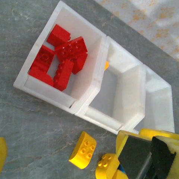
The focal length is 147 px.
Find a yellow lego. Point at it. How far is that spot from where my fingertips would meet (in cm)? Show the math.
Where the fingertips would meet: pixel (77, 144), depth: about 9.4 cm
Yellow lego: pixel (83, 149), depth: about 27.2 cm
Ahead = object depth - fingertip depth = 27.2 - 9.4 = 17.8 cm
Right of the fingertips: about 1.3 cm
Down from the fingertips: about 7.7 cm
Total distance = sqrt(ahead^2 + right^2 + down^2) = sqrt(17.8^2 + 1.3^2 + 7.7^2) = 19.4 cm
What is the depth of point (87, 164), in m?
0.271
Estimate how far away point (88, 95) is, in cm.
26.0
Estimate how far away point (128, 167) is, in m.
0.175
